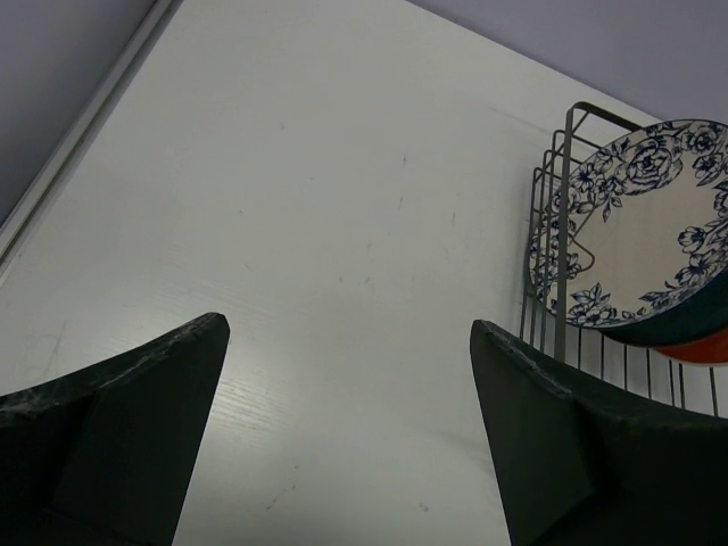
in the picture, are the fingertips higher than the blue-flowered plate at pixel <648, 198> No.
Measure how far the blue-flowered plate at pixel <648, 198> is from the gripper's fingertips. 15.5 inches from the fingertips.
